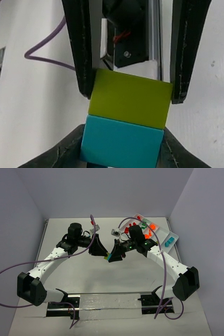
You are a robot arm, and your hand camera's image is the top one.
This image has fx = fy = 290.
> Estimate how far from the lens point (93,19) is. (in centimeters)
10.8
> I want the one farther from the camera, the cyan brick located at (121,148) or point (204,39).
point (204,39)
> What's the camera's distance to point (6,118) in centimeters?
73.2
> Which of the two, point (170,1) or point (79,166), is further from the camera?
point (170,1)
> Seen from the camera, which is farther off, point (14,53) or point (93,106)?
point (14,53)
